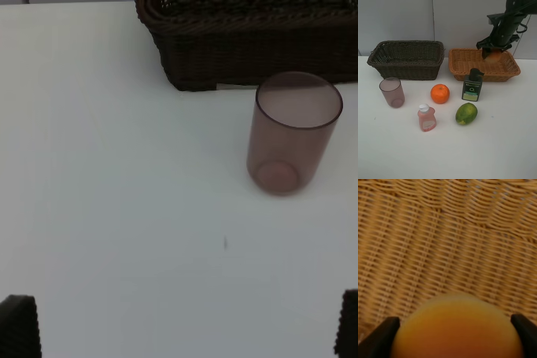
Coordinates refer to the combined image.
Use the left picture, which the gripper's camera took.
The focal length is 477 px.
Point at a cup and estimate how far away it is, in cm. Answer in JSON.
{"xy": [292, 130], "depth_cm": 37.2}
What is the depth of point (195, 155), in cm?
48.6
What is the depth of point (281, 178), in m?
0.427
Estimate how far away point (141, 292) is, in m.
0.389
